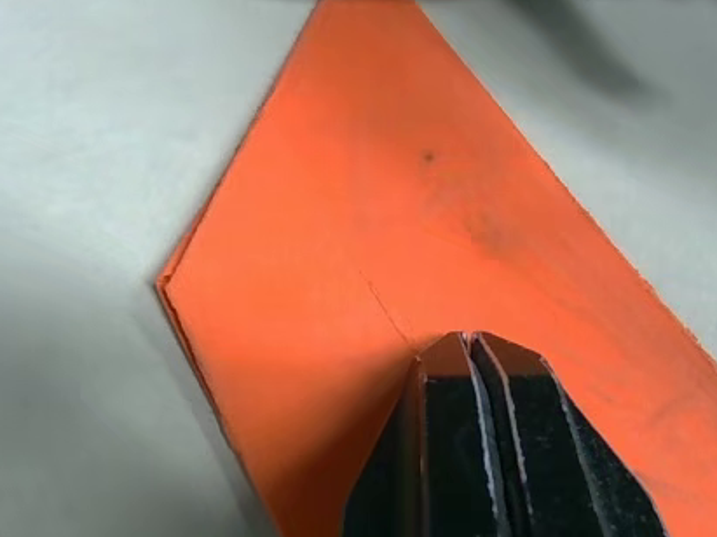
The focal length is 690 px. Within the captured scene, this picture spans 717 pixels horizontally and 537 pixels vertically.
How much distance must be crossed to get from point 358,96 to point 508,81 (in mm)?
32

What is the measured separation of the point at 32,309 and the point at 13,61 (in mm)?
51

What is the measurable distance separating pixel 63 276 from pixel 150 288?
13mm

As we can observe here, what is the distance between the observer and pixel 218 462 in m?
0.091

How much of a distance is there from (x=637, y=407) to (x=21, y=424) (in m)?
0.088

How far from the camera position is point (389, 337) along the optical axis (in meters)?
0.104

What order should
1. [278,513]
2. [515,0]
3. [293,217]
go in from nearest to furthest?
[278,513]
[293,217]
[515,0]

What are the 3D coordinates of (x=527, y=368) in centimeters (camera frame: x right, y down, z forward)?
(2.0, 1.2, 7.8)

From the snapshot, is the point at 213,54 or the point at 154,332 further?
the point at 213,54

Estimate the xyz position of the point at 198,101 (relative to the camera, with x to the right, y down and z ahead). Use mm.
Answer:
(-28, -29, 126)

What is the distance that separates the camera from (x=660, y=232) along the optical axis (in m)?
0.122

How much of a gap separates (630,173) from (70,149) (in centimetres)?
10.0

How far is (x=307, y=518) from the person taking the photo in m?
0.088

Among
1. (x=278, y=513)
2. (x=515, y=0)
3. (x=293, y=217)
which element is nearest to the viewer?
(x=278, y=513)

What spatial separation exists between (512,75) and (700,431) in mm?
79

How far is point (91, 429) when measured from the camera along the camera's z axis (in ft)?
0.304

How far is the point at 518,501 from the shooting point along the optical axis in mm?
61

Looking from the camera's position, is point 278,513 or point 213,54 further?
point 213,54

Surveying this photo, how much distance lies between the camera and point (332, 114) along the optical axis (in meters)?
0.127

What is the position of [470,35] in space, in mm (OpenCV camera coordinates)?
(24, -49, 146)

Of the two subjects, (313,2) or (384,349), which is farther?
(313,2)

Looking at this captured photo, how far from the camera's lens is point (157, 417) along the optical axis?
9.4cm

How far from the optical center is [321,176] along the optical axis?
119 mm
